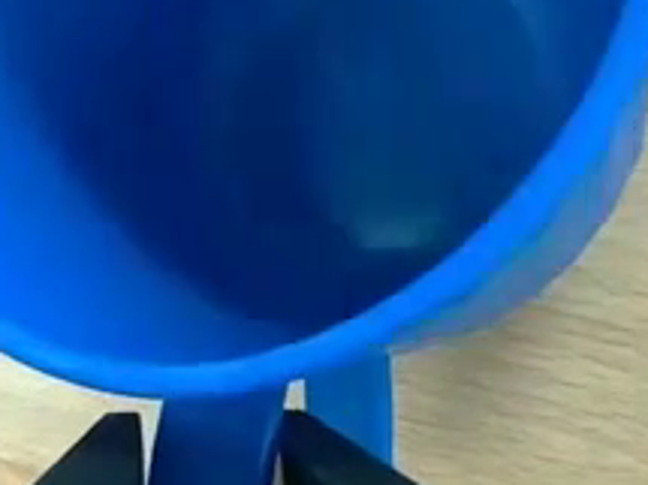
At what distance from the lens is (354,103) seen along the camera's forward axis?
0.159m

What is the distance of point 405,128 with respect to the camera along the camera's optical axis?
0.157 m

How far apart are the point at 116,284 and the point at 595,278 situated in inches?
3.45

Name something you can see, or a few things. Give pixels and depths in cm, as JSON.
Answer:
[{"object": "blue handled plastic mug", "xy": [254, 73], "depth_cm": 15.8}]

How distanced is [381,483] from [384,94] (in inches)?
3.31

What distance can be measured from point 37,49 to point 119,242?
2.7 cm

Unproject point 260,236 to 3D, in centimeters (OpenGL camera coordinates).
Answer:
(-1.0, 0.1, -15.3)

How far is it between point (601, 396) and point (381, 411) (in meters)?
0.059

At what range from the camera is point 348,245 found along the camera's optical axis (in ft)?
0.507

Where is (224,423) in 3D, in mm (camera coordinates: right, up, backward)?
(-10, -18, -98)

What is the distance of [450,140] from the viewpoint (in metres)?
0.156

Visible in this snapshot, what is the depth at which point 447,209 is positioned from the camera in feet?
0.509

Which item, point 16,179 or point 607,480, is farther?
point 607,480

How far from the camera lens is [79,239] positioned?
114 mm

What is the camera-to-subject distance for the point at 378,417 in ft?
0.391

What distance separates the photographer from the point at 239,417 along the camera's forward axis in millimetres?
98
